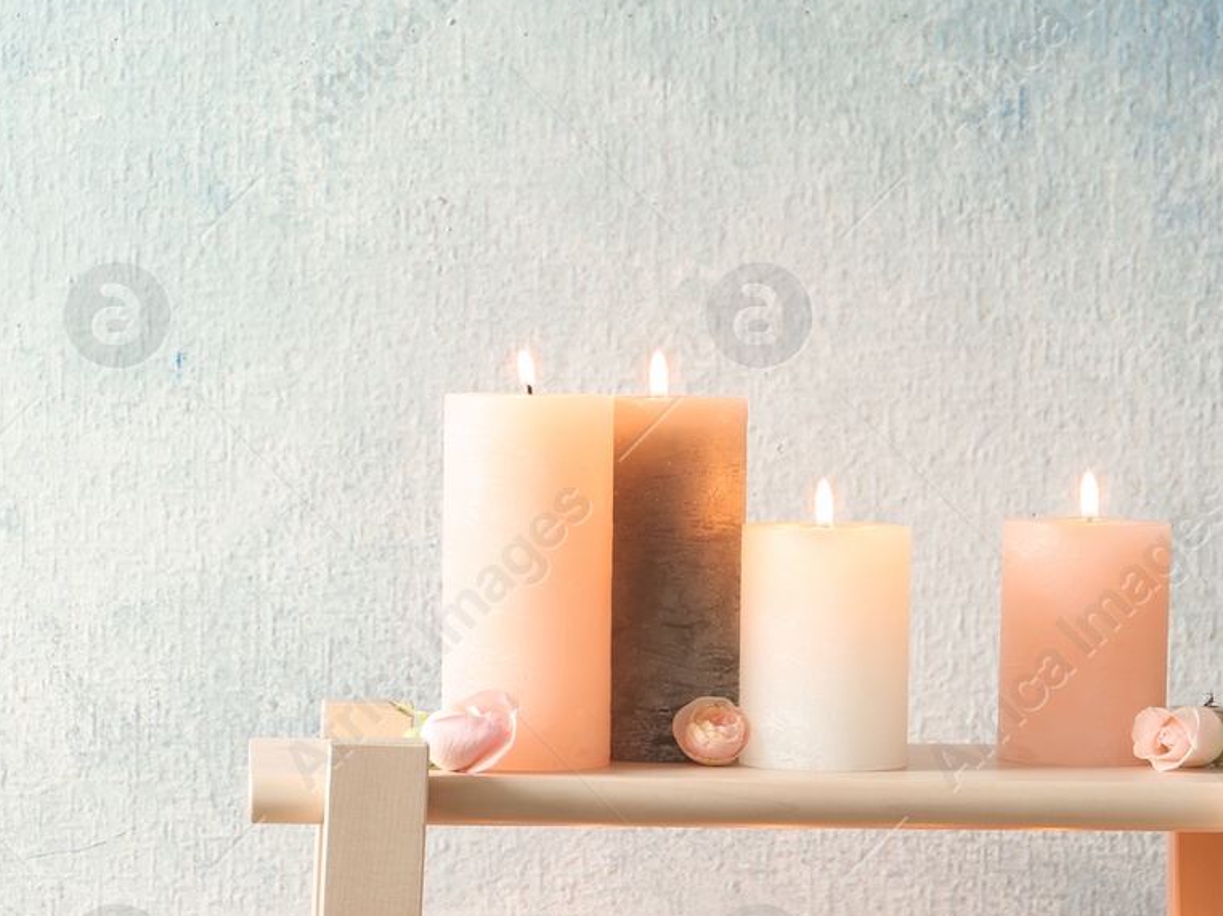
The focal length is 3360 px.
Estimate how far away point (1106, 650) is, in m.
1.389
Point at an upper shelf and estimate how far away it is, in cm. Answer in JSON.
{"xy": [838, 801], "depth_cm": 132.8}
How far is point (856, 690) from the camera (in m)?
1.358
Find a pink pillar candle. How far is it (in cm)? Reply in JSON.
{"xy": [528, 568], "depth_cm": 134.9}
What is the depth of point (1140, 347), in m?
1.646
